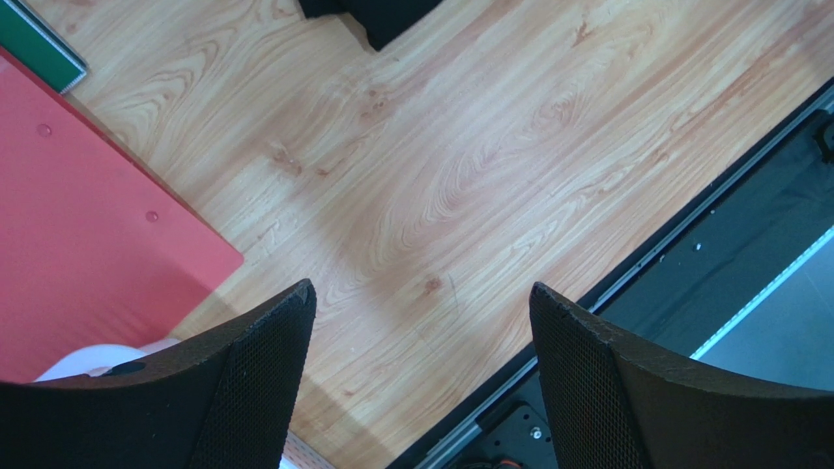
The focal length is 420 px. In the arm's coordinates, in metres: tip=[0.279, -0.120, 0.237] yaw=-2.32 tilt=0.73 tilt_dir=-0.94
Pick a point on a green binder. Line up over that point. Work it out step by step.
Green binder: pixel (40, 43)
Going straight down, the gripper lands at: (378, 217)
Gap right in the picture ≈ -0.237 m
Gap up in the picture ≈ 0.127 m
Picture right, in the arm's axes = (cos(yaw), sin(yaw)) = (cos(-2.32), sin(-2.32)) = (-0.681, -0.732)
Picture up, in the arm's axes = (-sin(yaw), cos(yaw)) = (0.732, -0.681)
Move = gap right × picture right + gap up × picture up = -0.237 × (-0.681, -0.732) + 0.127 × (0.732, -0.681) = (0.254, 0.087) m
New position = tip + move = (0.279, -0.120) + (0.254, 0.087) = (0.533, -0.033) m
Length of the move = √(0.254² + 0.087²) = 0.268 m
Lined up to begin with (within 0.02 m)? 0.268 ≥ 0.02, so no
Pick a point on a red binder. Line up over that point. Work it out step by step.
Red binder: pixel (88, 215)
Going straight down, the gripper lands at: (378, 217)
Gap right in the picture ≈ -0.222 m
Gap up in the picture ≈ 0.005 m
Picture right, in the arm's axes = (cos(yaw), sin(yaw)) = (cos(-2.32), sin(-2.32)) = (-0.681, -0.732)
Picture up, in the arm's axes = (-sin(yaw), cos(yaw)) = (0.732, -0.681)
Move = gap right × picture right + gap up × picture up = -0.222 × (-0.681, -0.732) + 0.005 × (0.732, -0.681) = (0.155, 0.159) m
New position = tip + move = (0.279, -0.120) + (0.155, 0.159) = (0.434, 0.039) m
Length of the move = √(0.155² + 0.159²) = 0.222 m
Lined up to begin with (within 0.02 m)? 0.222 ≥ 0.02, so no
